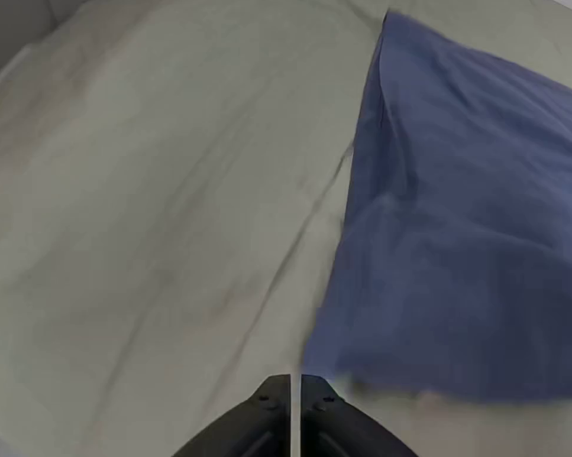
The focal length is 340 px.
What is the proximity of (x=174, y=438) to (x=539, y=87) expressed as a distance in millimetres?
490

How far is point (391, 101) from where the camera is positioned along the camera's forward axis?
0.27 m

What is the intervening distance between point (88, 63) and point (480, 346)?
0.46 meters

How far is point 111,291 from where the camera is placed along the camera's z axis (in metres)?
0.17

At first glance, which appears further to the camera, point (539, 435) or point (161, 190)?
point (161, 190)

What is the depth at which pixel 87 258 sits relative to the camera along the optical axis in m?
0.19

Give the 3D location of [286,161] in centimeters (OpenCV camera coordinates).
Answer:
(0.0, -4.7, 23.1)

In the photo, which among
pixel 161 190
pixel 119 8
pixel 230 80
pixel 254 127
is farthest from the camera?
pixel 119 8

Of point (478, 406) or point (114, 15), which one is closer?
point (478, 406)

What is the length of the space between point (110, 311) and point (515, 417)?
0.24 meters

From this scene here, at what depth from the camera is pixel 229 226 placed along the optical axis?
0.20m

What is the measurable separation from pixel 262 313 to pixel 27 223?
18.5cm

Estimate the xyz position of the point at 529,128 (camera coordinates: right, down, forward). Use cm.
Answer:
(23.8, -10.0, 26.5)

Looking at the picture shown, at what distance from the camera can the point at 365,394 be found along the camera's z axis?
15.1 centimetres

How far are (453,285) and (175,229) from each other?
0.17 metres

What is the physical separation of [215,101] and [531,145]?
293 mm

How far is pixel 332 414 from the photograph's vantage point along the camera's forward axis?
7.8 centimetres

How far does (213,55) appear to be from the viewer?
1.027ft

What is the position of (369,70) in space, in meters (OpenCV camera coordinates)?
(0.081, -0.155, 0.299)

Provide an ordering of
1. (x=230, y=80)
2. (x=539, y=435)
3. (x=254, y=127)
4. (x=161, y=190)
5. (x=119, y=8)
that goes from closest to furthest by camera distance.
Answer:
(x=539, y=435), (x=161, y=190), (x=254, y=127), (x=230, y=80), (x=119, y=8)

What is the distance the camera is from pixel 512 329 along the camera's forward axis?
171 mm

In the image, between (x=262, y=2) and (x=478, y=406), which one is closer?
(x=478, y=406)

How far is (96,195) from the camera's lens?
213mm
